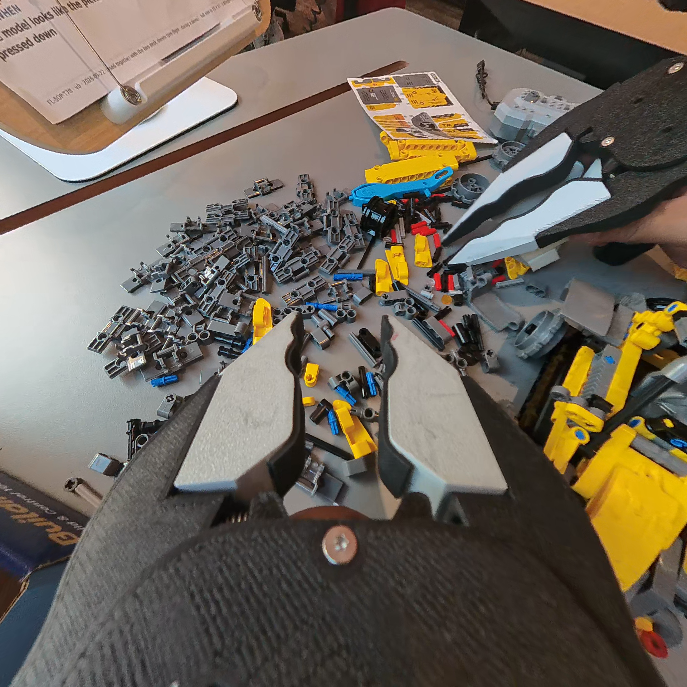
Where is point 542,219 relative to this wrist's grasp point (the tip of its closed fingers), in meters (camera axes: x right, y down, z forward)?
(0.132, -0.067, 0.038)

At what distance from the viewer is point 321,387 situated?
0.20 metres

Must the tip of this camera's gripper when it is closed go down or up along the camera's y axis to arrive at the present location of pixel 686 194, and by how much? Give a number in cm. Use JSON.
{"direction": "up", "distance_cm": 7.3}

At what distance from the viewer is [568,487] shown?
0.06 meters

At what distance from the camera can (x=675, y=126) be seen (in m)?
0.15

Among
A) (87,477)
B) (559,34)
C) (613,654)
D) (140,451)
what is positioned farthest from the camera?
(559,34)

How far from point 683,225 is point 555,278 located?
3.03 inches

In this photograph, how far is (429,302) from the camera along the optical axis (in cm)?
22.4

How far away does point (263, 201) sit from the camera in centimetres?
27.9

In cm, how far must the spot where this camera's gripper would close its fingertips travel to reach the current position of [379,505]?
11.1

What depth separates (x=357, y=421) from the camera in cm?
18.4

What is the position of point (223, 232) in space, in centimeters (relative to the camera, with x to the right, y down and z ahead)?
(-9.9, -9.2, 23.9)

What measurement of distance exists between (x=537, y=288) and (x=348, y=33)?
529mm

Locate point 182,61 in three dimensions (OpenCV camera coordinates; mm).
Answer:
(-133, -234, 239)

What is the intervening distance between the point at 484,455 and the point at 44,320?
0.30 m

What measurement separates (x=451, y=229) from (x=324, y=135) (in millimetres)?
203

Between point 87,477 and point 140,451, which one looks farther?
point 87,477

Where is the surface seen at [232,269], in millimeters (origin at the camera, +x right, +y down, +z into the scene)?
(-87, -57, 225)

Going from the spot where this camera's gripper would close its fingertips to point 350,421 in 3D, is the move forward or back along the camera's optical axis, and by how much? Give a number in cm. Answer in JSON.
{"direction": "forward", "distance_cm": 2.7}

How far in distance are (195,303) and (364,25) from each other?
0.58 meters

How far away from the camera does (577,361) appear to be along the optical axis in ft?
0.56

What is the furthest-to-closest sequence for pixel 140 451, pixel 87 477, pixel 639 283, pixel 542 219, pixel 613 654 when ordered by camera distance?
pixel 639 283, pixel 542 219, pixel 87 477, pixel 140 451, pixel 613 654

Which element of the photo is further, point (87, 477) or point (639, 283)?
point (639, 283)

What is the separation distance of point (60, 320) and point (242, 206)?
0.17 m

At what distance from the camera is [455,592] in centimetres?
4.5

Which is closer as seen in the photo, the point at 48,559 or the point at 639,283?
the point at 48,559

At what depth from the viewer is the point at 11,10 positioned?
0.574 feet
